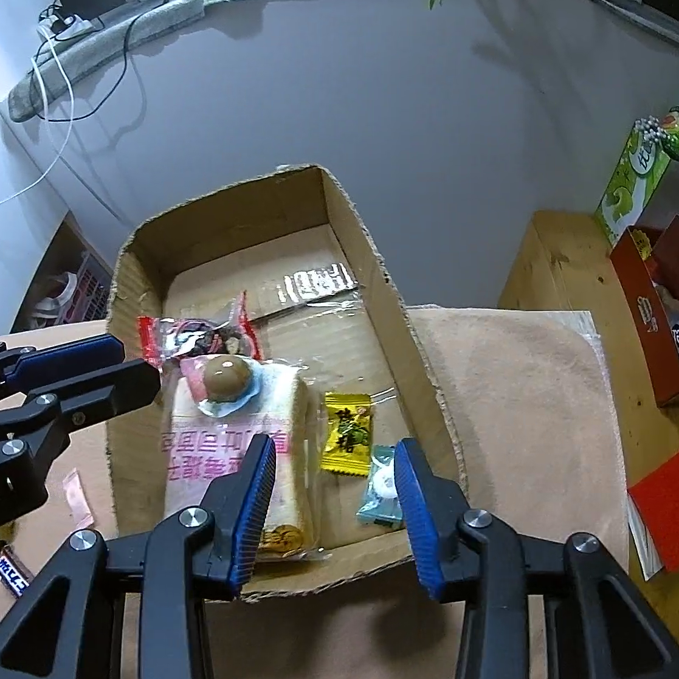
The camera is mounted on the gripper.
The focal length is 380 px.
Q1. Image question: is the small teal packet up or down from the cardboard box located at (393, 309)?
A1. Down

Q2. In the image, to move the cardboard box located at (393, 309) to the yellow candy, is the direction down or up?
A2. Down

Q3. For grasp planning: is the width of the yellow candy more than 10 mm?
A3. Yes

